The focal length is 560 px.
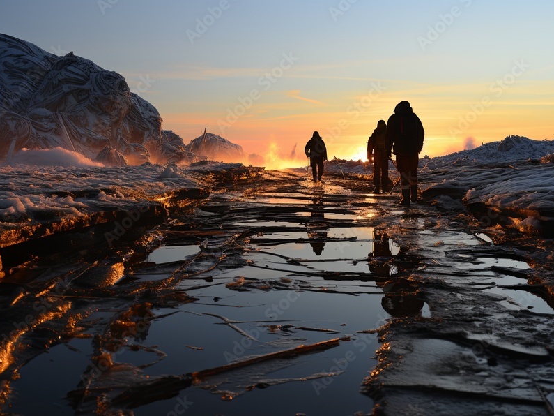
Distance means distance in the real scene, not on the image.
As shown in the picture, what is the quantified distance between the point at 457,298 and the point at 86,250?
3.77 metres

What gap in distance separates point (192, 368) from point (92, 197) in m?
5.60

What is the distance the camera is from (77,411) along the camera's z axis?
2149 millimetres

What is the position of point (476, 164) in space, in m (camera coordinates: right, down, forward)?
(8.58, -1.87, 23.60)

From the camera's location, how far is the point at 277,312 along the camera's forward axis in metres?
3.51

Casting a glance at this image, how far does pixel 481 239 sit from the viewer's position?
253 inches

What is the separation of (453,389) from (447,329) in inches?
31.6

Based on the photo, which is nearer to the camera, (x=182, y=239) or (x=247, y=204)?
(x=182, y=239)

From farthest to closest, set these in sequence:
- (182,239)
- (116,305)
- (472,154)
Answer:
1. (472,154)
2. (182,239)
3. (116,305)

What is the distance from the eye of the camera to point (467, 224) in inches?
308

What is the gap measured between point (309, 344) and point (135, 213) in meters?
5.24

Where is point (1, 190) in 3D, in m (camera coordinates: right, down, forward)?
(-3.32, -0.21, 6.84)

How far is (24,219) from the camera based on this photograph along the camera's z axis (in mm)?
5124

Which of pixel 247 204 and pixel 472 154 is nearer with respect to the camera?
pixel 247 204

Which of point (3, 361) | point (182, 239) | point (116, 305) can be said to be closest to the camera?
point (3, 361)

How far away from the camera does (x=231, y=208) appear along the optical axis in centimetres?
1042

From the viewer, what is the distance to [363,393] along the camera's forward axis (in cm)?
229

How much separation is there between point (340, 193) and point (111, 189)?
22.9ft

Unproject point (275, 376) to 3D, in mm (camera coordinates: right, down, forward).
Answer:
(-6, 749, 2475)

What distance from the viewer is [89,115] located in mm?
52657

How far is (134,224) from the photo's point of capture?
7.66 m

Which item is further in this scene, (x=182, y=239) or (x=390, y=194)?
(x=390, y=194)

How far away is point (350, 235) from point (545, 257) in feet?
7.92
